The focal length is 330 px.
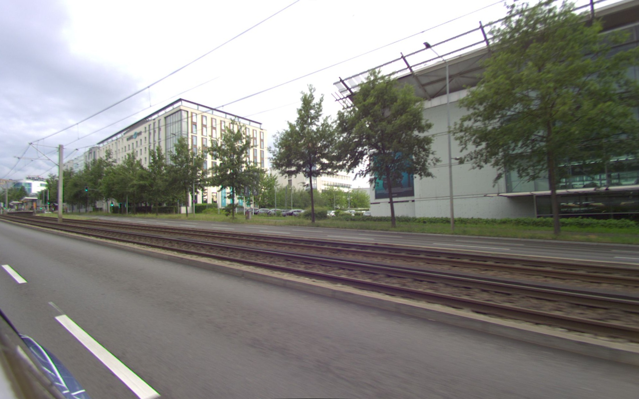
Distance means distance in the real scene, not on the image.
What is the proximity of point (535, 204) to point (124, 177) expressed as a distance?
65.1 meters

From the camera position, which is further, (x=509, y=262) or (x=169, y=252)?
(x=169, y=252)

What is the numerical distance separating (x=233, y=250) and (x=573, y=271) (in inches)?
375

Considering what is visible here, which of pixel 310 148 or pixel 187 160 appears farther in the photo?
pixel 187 160

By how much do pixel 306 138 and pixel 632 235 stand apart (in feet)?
77.5

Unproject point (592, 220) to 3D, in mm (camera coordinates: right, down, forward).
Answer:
(18792, 1462, 22415)

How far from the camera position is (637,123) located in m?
15.9

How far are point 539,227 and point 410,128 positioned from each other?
11.2m

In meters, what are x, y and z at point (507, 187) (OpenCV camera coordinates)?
(19.24, -1.04, 33.20)

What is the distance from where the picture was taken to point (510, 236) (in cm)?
1850

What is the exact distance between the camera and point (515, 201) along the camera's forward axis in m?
32.7

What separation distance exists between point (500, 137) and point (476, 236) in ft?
18.8

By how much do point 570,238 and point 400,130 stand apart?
10990mm

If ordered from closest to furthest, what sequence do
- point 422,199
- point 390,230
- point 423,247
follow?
1. point 423,247
2. point 390,230
3. point 422,199

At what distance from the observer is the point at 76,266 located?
813 cm

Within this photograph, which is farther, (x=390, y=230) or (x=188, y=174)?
(x=188, y=174)

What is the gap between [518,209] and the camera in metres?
32.5

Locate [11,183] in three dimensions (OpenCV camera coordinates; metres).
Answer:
(-65.25, -3.18, 71.47)

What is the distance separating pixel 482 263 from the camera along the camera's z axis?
9.17m

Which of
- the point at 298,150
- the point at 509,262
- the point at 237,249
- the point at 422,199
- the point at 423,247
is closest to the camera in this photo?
the point at 509,262

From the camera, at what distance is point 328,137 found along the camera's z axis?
94.3 feet

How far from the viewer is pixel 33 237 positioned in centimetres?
1665

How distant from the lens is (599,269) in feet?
25.3
